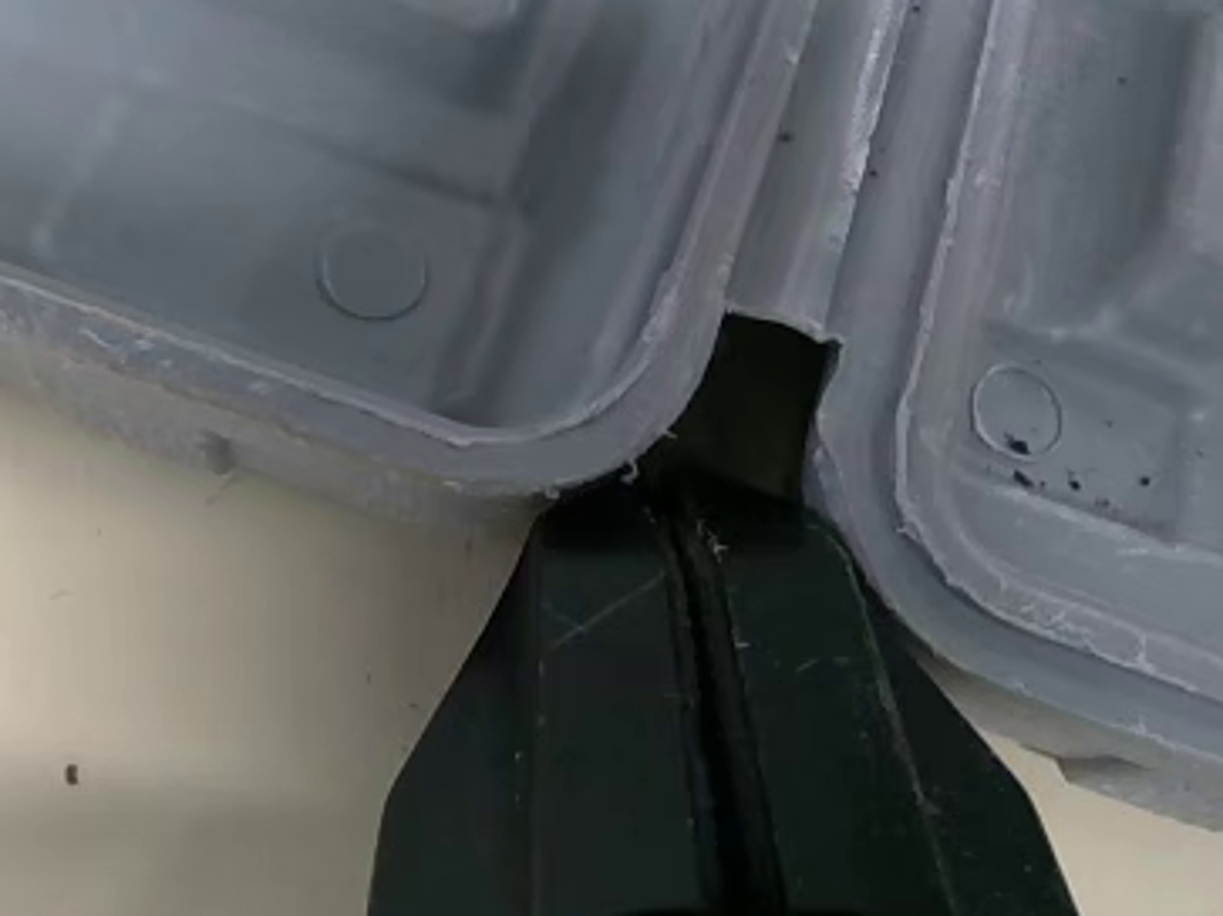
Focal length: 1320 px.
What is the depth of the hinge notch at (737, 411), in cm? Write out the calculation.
Physical size: about 1.1 cm
Endpoints: (721, 475), (761, 322)
Size in pixels = sqrt((761 - 721)^2 + (475 - 322)^2) = 158 px
Depth = focal length * physical size / size in pixels = 1320 * 1.1 / 158 = 9.2 cm
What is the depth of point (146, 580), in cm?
9.3
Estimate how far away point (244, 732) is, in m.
0.091
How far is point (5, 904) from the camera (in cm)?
8.7
